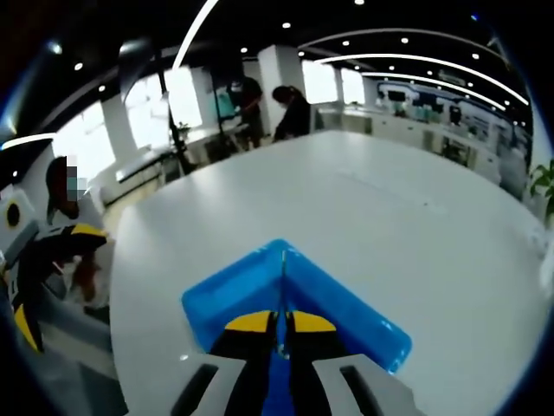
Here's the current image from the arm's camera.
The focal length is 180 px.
**Camera-wise, point column 417, row 167 or point column 434, row 205, which is closer? Answer in a sentence.**
The nearer one is point column 434, row 205.

**Tell which is farther away: point column 302, row 152 or point column 277, row 365. Answer in a sentence.**
Point column 302, row 152 is further.

**Camera distance of point column 144, row 243? (in inches) Tell me briefly.**
Somewhere near 12.2 inches.

**What's the distance from my viewpoint to point column 235, row 108? (in inches) Answer in a sentence.**
I'd estimate 58.1 inches.

**Can you tell how far point column 142, row 181 is from the camera? (in inches) Tell me briefly.**
Roughly 117.0 inches from the viewpoint.

